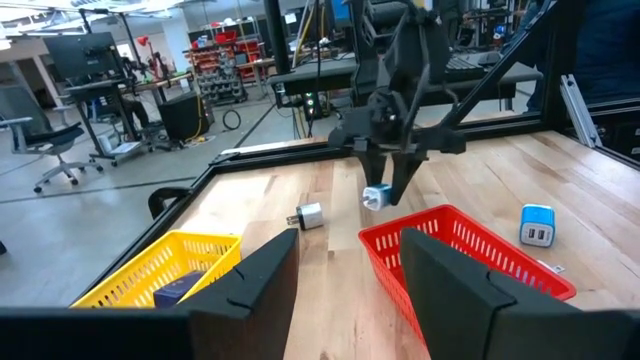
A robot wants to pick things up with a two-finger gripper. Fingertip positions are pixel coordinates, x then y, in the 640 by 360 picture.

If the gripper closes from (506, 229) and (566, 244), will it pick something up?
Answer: Yes

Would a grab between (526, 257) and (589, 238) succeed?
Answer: No

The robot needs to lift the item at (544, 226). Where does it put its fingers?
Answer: [[509, 228], [564, 236]]

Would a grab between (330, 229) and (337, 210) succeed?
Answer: No

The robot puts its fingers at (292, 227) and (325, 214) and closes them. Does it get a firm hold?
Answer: Yes

